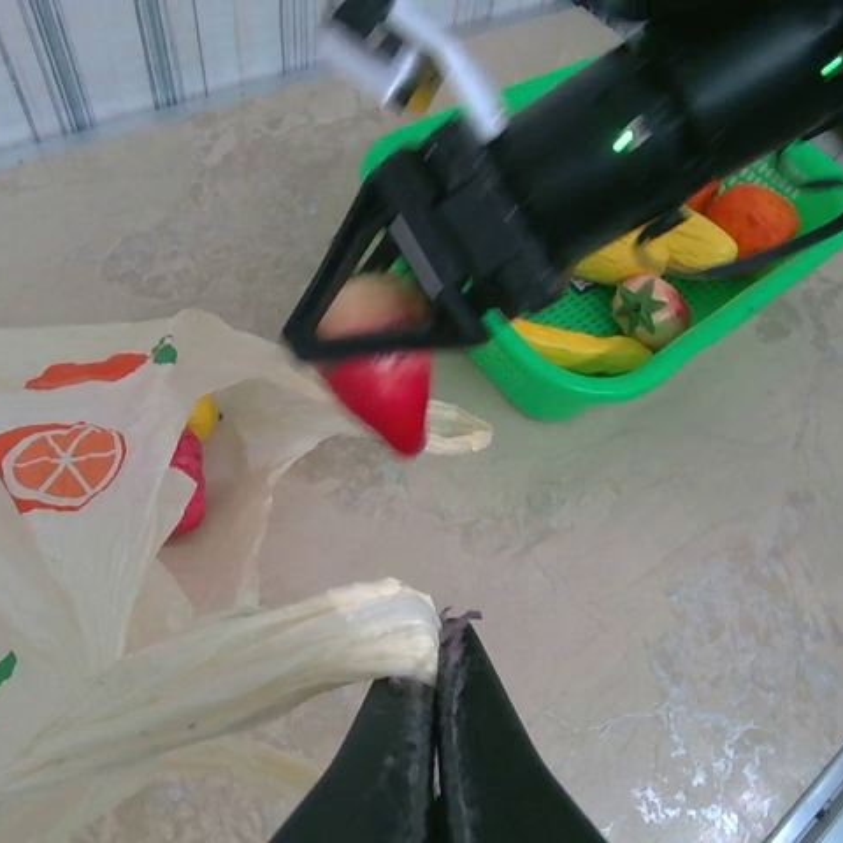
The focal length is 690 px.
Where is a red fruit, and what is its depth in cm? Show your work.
Pixel: (650, 308)
Endpoints: (626, 334), (673, 287)
Apparent size = √((673 - 626)² + (334 - 287)²) = 66 px
Actual size ≈ 4.9 cm
Depth = focal length · actual size / apparent size = 690 · 4.9 / 66 = 51.2 cm
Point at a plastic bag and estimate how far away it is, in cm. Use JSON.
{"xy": [53, 671], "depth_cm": 22.3}
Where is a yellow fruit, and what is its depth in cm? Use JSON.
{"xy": [576, 352], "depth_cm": 50.3}
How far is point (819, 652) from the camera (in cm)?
44.8
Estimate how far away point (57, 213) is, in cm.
54.1
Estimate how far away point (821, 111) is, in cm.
20.7
